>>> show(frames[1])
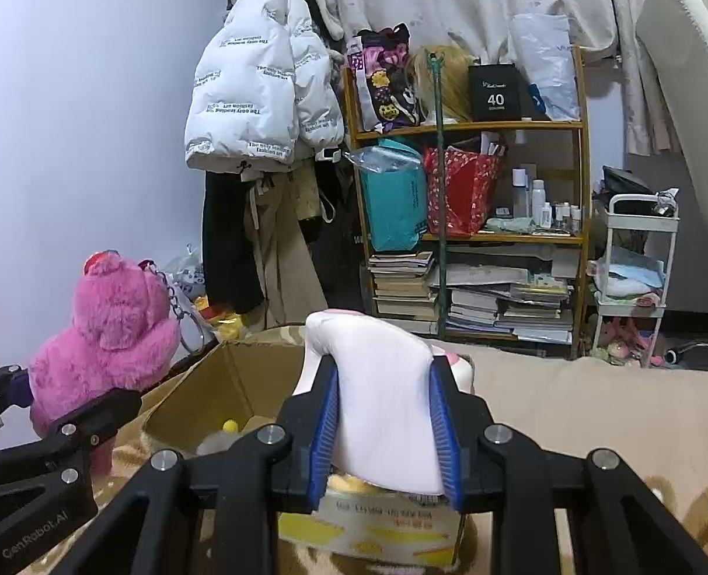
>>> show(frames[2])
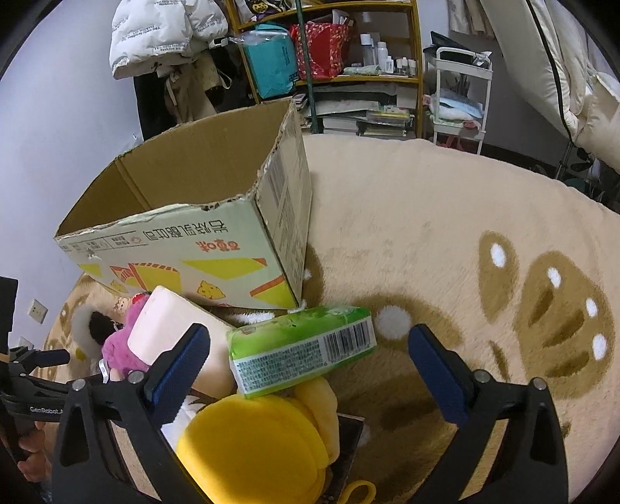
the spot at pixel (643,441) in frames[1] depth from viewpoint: 257 mm
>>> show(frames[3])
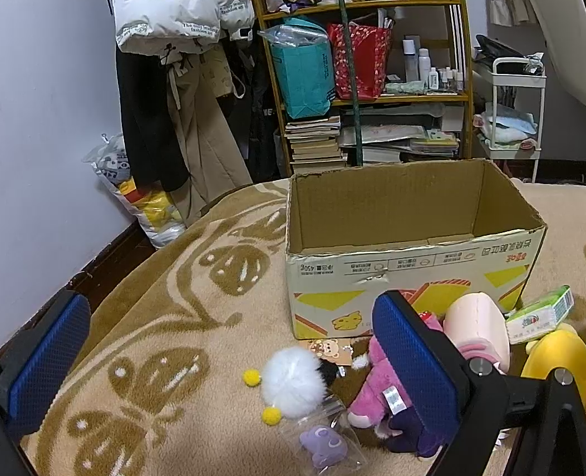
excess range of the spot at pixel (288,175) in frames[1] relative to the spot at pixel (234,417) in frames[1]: 750 mm
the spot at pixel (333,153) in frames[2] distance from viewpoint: 324 mm
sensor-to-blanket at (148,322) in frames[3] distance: 391 mm
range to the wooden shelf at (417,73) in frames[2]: 634 mm
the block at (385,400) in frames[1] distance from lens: 106 mm
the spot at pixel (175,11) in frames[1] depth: 951 mm
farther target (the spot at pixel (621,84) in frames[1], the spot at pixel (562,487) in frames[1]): the spot at pixel (621,84) in frames[1]
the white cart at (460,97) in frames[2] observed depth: 622 mm
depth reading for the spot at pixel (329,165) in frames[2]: 303 mm
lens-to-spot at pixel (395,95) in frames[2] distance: 770 mm
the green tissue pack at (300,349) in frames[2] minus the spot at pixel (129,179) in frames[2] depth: -135 mm
